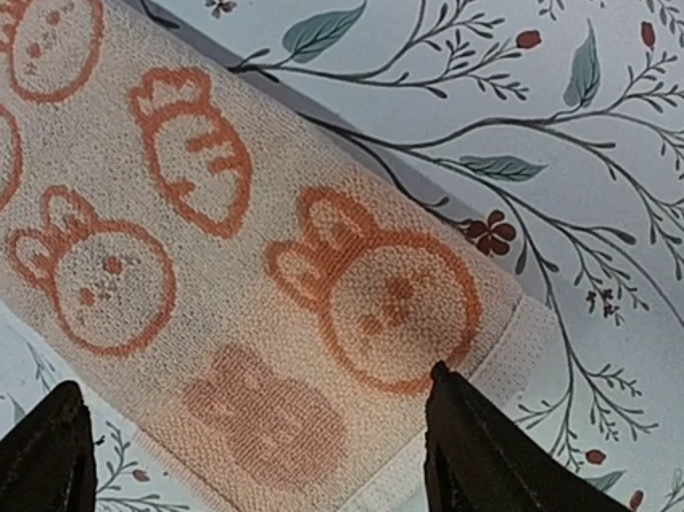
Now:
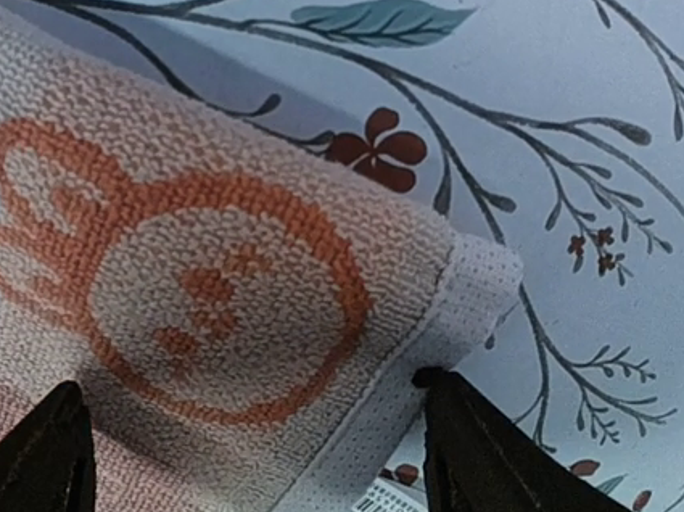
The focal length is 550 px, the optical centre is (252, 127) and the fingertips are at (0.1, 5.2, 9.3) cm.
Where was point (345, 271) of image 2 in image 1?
[470, 291]
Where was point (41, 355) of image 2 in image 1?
[283, 328]
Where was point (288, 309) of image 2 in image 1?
[437, 310]
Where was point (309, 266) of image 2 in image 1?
[453, 285]
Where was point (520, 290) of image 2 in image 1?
[559, 319]
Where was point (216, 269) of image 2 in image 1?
[407, 279]
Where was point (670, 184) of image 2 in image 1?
[647, 269]
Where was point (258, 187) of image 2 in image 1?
[436, 243]
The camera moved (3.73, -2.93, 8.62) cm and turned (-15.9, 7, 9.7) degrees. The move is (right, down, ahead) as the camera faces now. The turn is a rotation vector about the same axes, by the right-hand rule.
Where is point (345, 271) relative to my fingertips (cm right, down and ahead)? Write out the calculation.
In image 1: (470, 291)
Lens distortion: noticeable, but triangulation still works here
Corrected for the turn = (470, 291) rotated by (15.9, -7, -9.7) degrees = (400, 101)
Disparity in y = 101 - 271 = -170 px
Pixels from centre = 101 - 127 = -26 px
Depth = (focal length * move down - pixels from centre * move ahead) / disparity = (550 * (-2.93) - (-26) * 8.62) / (-170) = (-1611.5 - (-224.12)) / (-170) = -1387.38 / (-170) = 8.2 cm
Right of the camera = (x - centre x) * depth / focal length = (345 - 252) * 8.2 / 550 = 1.4 cm
Down from the camera = (y - centre y) * depth / focal length = (271 - 127) * 8.2 / 550 = 2.1 cm
From the fingertips = (right, down, depth) - fingertips = (1.4, 2.1, 8.2) - (0.1, 5.2, 9.3) = (1.3, -3.1, -1.1) cm
Between the fingers? no
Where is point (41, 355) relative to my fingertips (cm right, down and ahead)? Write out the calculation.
In image 1: (283, 328)
Lens distortion: too large to triangulate
Estimated depth ~ 9.2 cm
Right of the camera ~ -4.0 cm
Down from the camera ~ 4.3 cm
From the fingertips = (right, down, depth) - fingertips = (-4.0, 4.3, 9.2) - (0.1, 5.2, 9.3) = (-4.1, -0.9, -0.1) cm
Between the fingers? maybe
